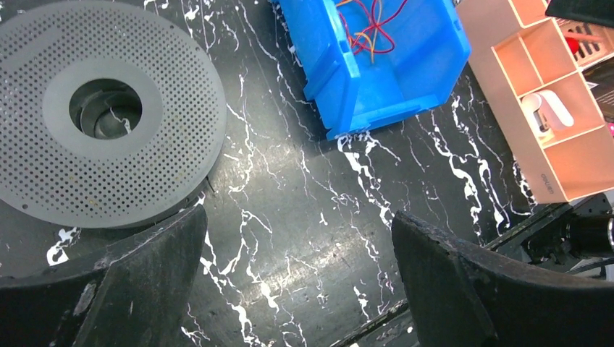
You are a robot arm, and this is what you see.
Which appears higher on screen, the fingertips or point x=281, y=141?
Point x=281, y=141 is higher in the image.
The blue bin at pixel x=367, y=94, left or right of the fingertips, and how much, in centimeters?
Roughly 8.9 centimeters right for the blue bin at pixel x=367, y=94.
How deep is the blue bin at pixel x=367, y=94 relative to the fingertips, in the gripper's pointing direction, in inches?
10.4 inches more.
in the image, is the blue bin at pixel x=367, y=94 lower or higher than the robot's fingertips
In the image, the blue bin at pixel x=367, y=94 appears higher than the robot's fingertips.
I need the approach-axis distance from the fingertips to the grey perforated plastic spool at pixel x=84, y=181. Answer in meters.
0.072 meters along the approach axis.
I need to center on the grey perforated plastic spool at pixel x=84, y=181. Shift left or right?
The answer is left.
